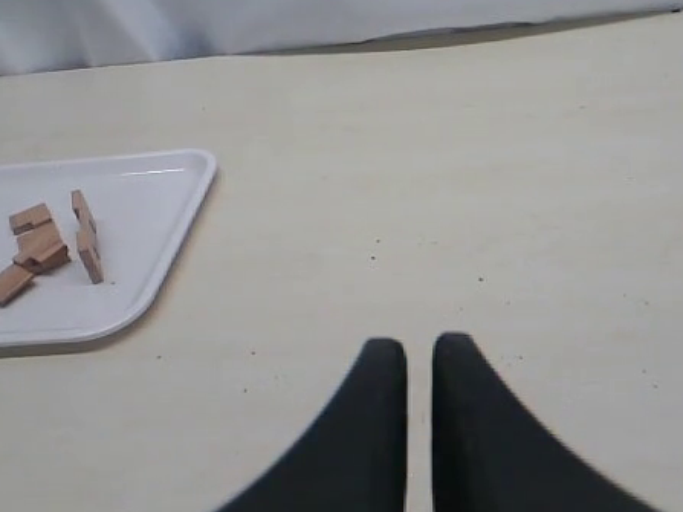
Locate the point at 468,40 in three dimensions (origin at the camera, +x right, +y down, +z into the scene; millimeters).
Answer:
(114, -194, 666)

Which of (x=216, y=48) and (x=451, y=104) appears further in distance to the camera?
(x=216, y=48)

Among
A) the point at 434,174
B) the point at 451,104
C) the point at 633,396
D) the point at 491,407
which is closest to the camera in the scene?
the point at 491,407

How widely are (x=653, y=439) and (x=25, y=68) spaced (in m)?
0.694

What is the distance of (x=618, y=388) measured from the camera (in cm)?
33.5

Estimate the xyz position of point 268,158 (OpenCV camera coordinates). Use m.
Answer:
(-0.054, -0.073, 0.559)

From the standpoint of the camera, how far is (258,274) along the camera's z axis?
17.75 inches

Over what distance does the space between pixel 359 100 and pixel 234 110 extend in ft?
0.351

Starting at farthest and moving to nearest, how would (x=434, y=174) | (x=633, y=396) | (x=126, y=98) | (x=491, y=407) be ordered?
(x=126, y=98), (x=434, y=174), (x=633, y=396), (x=491, y=407)

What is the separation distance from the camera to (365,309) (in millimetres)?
408

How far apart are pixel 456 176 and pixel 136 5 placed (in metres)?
0.386

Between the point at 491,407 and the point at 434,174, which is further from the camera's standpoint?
the point at 434,174

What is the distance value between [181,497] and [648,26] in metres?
0.529

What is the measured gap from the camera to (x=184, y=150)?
0.568m

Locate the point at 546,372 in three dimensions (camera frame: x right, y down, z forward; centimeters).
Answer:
(9.6, 5.4, 35.0)

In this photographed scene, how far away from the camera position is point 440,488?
105mm

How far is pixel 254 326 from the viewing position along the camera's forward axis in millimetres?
415

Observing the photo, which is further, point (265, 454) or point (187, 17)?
point (187, 17)

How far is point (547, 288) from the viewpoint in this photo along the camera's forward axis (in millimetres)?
395

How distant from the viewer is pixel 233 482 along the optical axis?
0.338 meters

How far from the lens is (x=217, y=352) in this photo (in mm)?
404

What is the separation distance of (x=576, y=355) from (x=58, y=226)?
0.357 metres

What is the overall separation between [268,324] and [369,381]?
31.8cm
